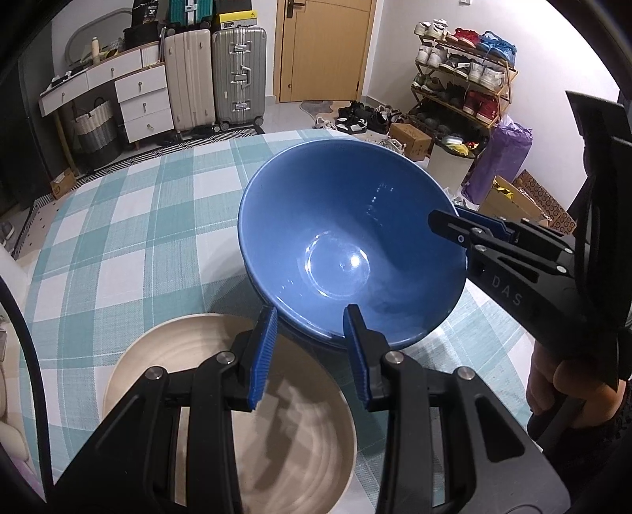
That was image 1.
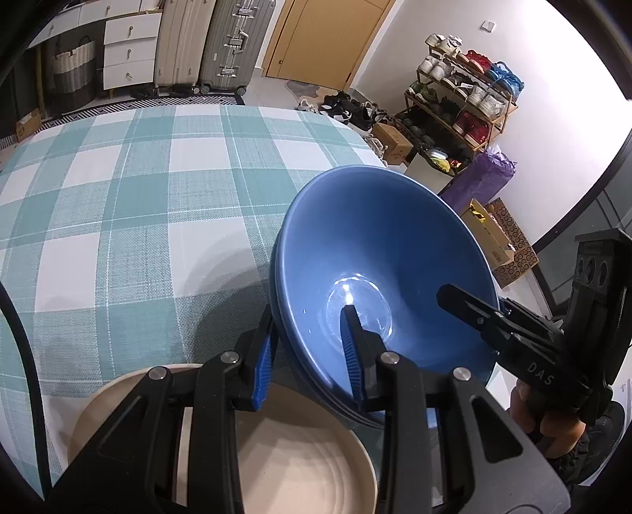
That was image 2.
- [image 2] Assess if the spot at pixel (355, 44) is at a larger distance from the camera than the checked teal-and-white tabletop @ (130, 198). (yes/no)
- Yes.
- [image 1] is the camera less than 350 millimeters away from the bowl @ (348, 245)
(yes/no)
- Yes.
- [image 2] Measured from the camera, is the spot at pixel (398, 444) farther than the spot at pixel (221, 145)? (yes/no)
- No.
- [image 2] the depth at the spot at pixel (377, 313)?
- 200 millimeters.
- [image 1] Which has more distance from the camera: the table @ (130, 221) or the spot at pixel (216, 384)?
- The table @ (130, 221).
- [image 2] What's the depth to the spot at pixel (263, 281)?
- 229 millimeters.
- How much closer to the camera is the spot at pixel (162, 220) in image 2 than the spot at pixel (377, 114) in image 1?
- 1675 millimeters.
